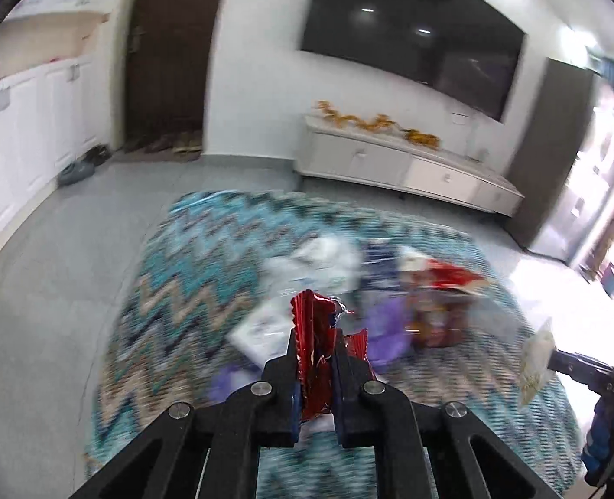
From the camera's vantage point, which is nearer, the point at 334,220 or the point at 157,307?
the point at 157,307

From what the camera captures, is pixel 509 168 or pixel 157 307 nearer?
pixel 157 307

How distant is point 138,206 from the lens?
119.3cm

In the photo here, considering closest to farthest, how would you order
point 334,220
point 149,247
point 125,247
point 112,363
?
point 112,363
point 149,247
point 334,220
point 125,247

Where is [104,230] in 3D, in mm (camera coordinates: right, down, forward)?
(-970, -109, 1005)

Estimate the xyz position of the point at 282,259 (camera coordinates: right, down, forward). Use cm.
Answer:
(-2.6, 1.1, 28.5)

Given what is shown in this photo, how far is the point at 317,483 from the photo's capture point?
0.147 metres

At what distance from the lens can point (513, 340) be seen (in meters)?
0.292

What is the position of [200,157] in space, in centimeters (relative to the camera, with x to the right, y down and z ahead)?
(-76.7, -67.0, 174.0)

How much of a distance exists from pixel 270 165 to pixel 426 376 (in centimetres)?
165.5

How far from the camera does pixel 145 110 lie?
1.788m

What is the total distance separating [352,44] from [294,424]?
166.7 cm

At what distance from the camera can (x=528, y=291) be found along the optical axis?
1236 mm

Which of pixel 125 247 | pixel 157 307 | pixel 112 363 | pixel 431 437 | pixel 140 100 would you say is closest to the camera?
pixel 431 437

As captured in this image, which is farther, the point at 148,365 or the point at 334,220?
the point at 334,220

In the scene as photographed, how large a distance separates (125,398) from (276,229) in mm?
296

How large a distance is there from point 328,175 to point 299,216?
3.679 ft

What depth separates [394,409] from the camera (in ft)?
0.200

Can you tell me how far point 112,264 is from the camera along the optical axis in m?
0.865

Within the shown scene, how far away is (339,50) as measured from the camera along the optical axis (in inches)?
46.96

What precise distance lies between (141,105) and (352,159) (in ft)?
6.231

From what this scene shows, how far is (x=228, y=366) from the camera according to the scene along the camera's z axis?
21.6 centimetres

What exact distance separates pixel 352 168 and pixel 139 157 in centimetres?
156.8
